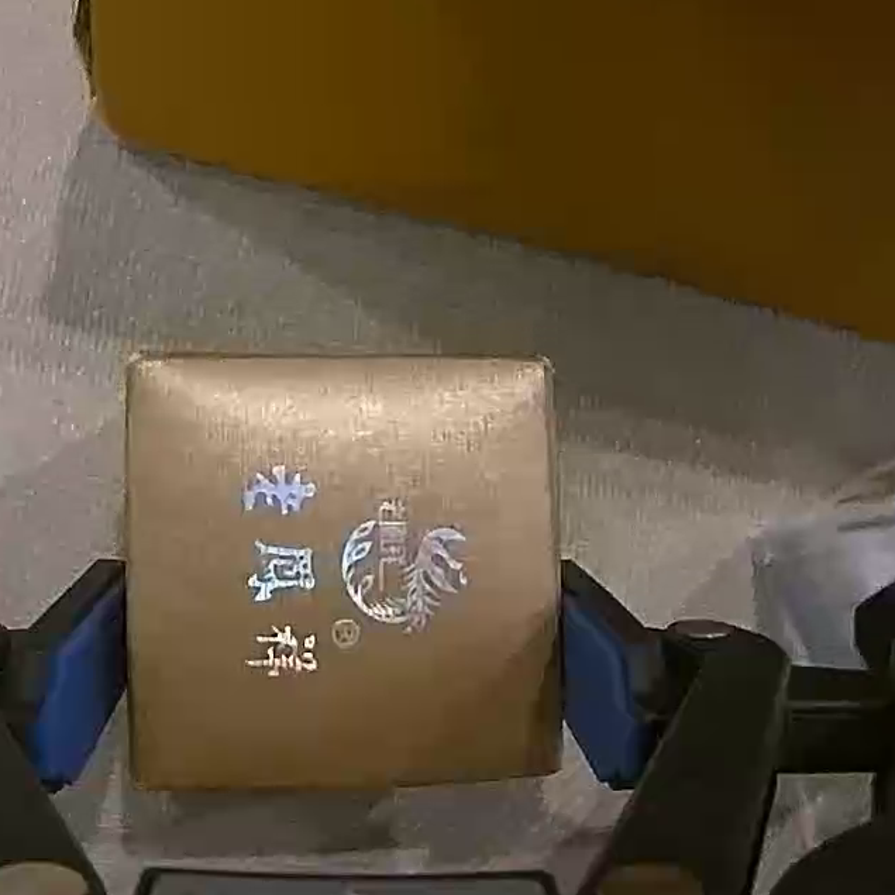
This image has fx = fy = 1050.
I'd like the distance from the camera to the gold box @ (344, 534). [centimetres]
12
In the real world, how wide is the gold box @ (344, 534) in centimetres?
5
